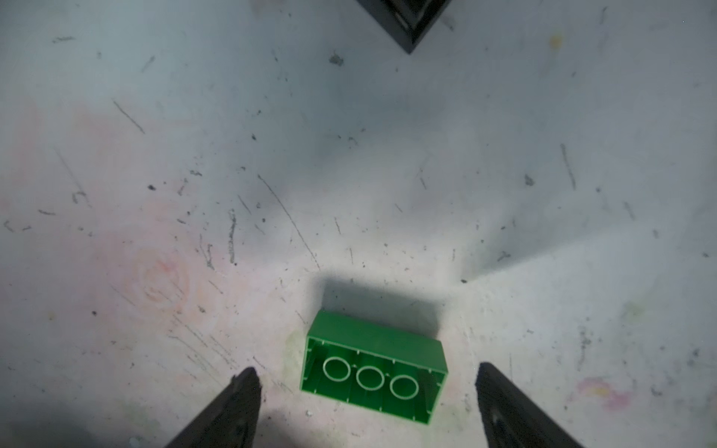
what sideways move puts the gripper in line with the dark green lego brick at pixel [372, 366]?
0.4 cm to the right

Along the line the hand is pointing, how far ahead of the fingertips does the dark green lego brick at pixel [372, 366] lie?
1.5 cm

